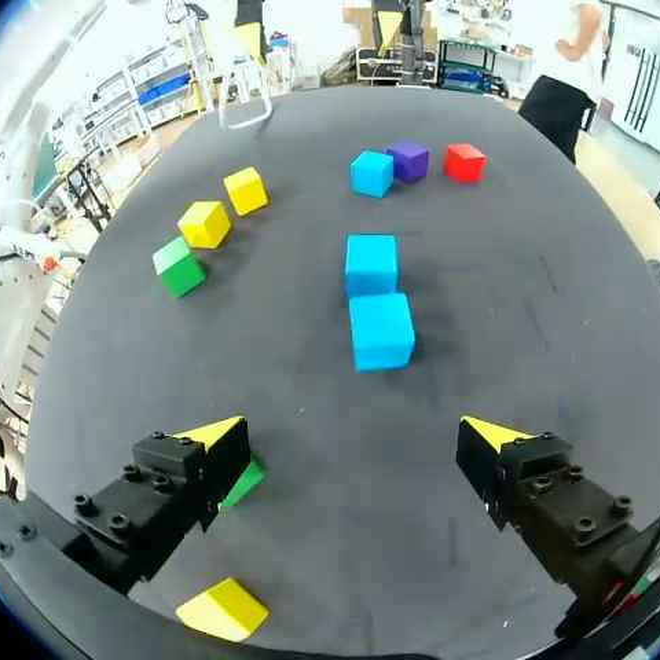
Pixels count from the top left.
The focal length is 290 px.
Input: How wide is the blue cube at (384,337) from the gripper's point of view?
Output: 1.2 inches
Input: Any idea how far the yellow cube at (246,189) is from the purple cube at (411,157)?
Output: 6.0 inches
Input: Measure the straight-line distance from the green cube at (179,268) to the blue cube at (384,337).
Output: 6.1 inches
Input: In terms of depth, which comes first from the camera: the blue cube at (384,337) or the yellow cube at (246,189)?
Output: the blue cube
